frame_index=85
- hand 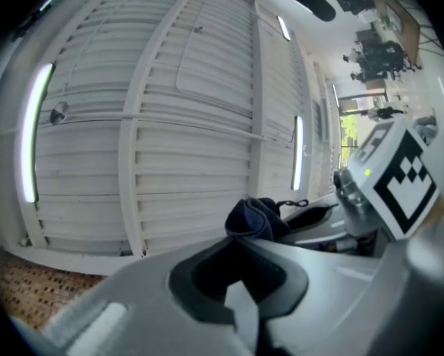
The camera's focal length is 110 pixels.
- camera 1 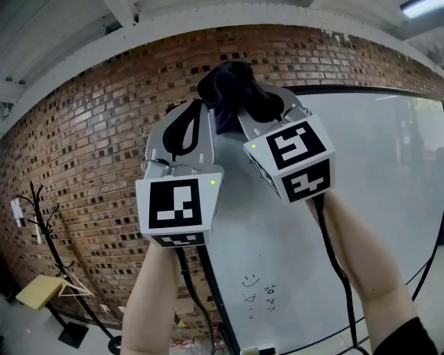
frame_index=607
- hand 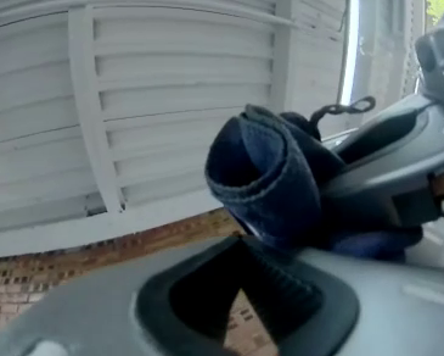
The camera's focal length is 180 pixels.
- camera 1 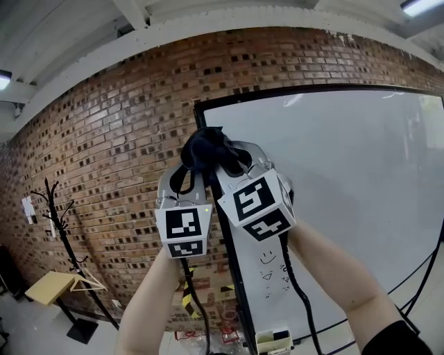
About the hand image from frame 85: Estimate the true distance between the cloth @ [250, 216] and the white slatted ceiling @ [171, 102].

They're about 4.2 feet apart.

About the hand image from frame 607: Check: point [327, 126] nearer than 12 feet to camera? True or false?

True

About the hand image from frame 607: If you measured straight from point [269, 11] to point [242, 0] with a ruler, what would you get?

Straight line: 0.8 feet.

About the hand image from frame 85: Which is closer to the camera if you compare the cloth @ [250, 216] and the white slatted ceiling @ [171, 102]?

The cloth.

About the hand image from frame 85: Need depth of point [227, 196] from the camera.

Somewhere near 4.6 feet.

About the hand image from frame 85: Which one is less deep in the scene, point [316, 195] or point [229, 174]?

Point [229, 174] is in front.

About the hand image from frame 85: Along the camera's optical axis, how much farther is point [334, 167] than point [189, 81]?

I'd say 8.2 feet.

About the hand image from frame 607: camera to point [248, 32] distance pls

Around 3.6 feet.

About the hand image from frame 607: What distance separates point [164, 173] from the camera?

Around 4.5 feet.

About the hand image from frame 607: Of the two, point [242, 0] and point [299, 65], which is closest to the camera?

It's point [242, 0].

